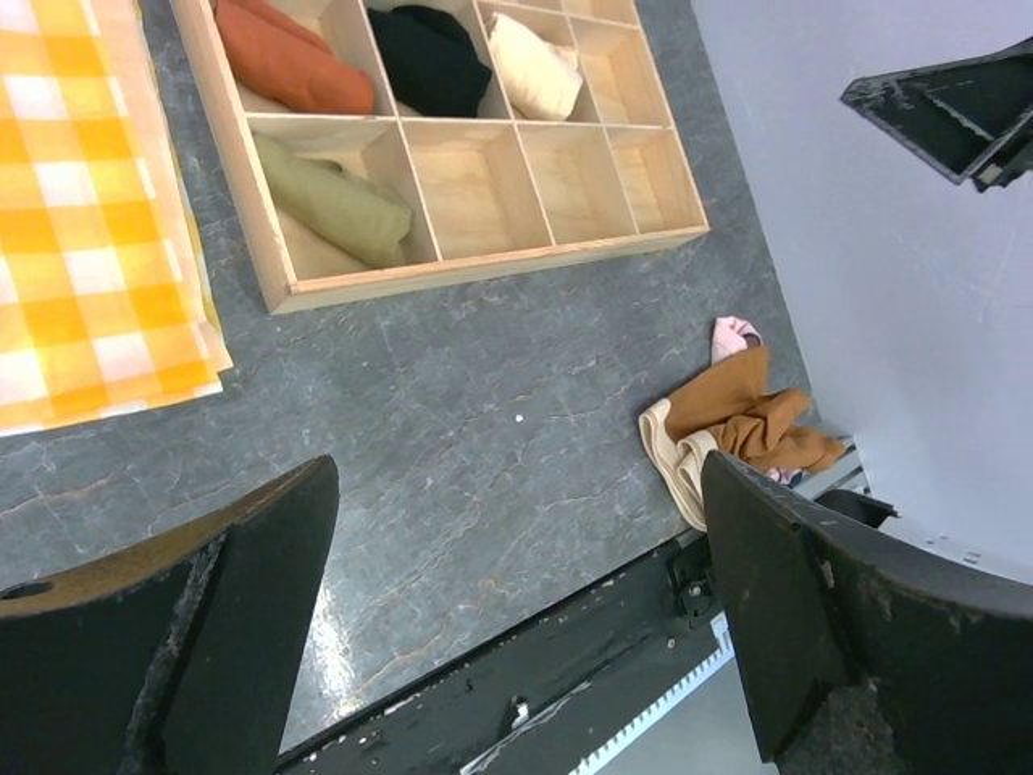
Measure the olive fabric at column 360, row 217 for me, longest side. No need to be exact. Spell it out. nine centimetres
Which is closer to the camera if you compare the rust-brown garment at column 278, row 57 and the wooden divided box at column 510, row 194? the rust-brown garment
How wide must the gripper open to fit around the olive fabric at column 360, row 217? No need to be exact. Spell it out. five centimetres
